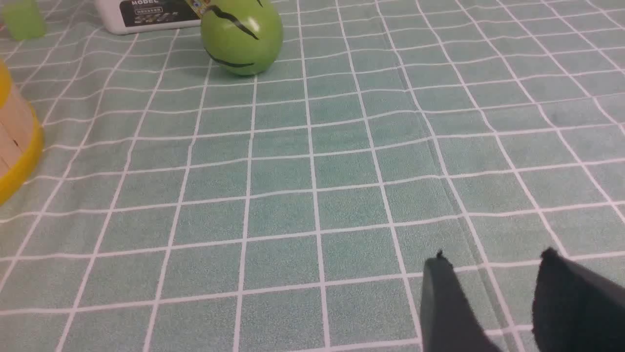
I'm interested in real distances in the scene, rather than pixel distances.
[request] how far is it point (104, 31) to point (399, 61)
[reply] 353 mm
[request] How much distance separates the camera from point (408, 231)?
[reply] 281 mm
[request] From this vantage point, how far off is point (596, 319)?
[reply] 83 mm
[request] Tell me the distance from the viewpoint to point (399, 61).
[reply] 440 mm
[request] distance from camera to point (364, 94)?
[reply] 402 mm
